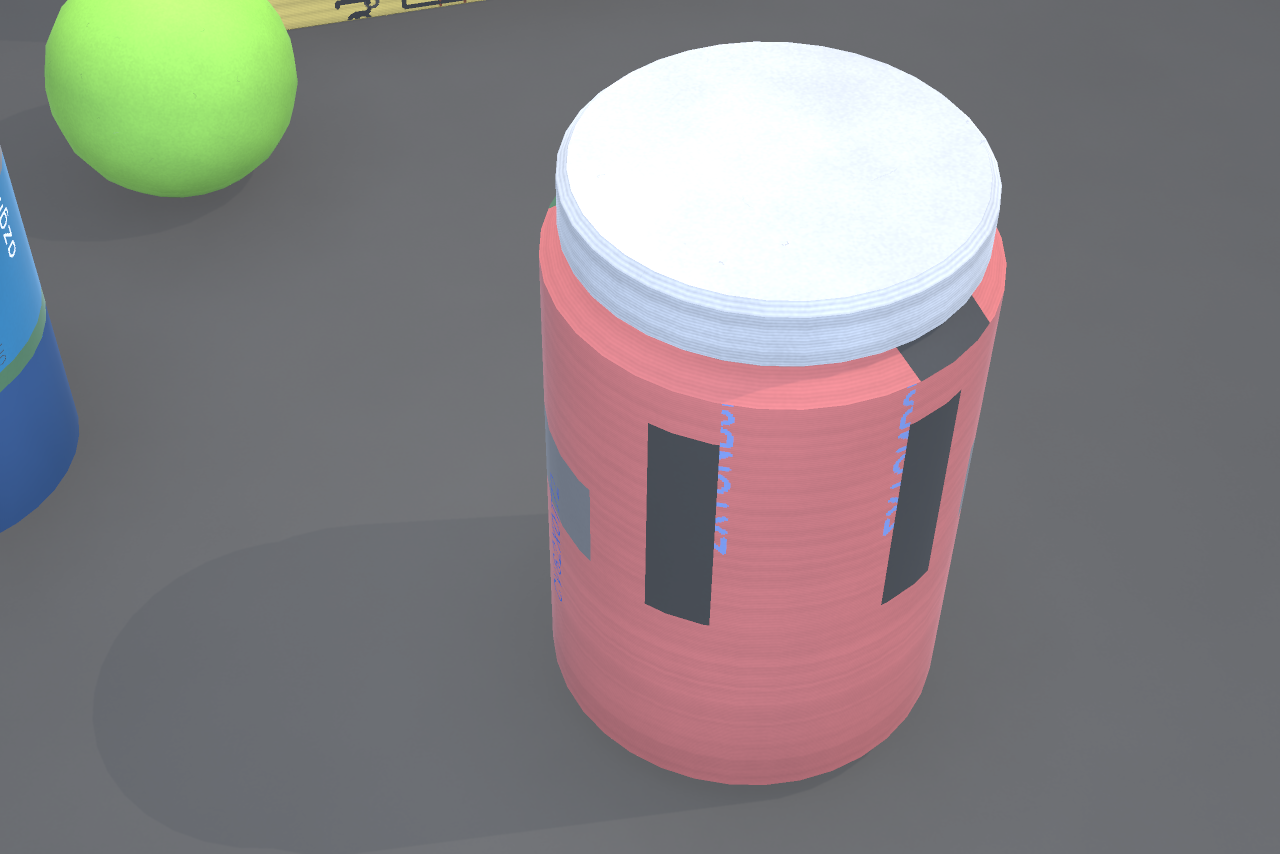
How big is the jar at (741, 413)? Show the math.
Actual size ≈ 15.5 cm
Edge pixels: (672, 770), (814, 45)
Apparent size = √((814 − 672)² + (770 − 45)²) = 739 px
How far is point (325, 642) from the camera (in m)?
0.43
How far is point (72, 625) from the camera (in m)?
0.44
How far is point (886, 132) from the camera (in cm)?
34.2
